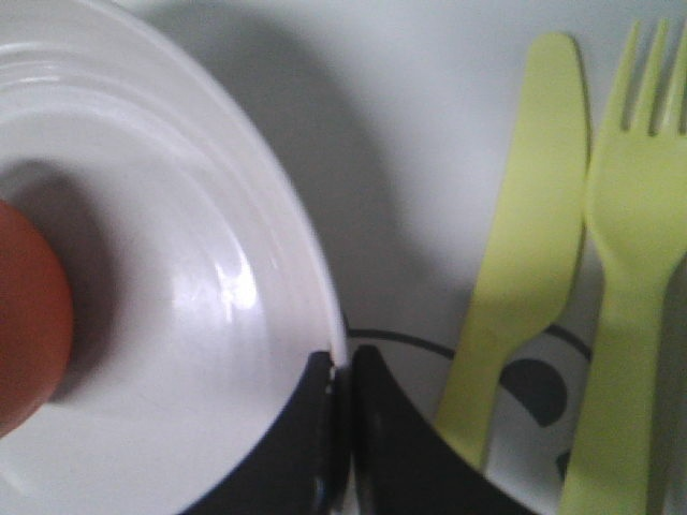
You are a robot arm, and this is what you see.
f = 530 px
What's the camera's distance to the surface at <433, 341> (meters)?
0.145
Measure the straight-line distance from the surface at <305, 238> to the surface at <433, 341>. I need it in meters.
0.054
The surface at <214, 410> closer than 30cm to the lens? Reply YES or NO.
YES.
